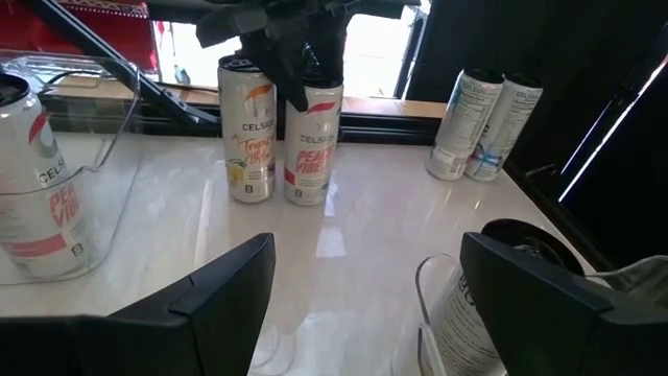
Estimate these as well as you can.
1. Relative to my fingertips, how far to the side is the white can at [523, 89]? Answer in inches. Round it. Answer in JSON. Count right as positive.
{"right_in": 9}
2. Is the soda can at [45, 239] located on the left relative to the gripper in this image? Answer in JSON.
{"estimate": true}
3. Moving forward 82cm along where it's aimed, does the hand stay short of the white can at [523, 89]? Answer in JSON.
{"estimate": false}
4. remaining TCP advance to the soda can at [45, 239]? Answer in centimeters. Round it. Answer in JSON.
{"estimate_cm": 13}
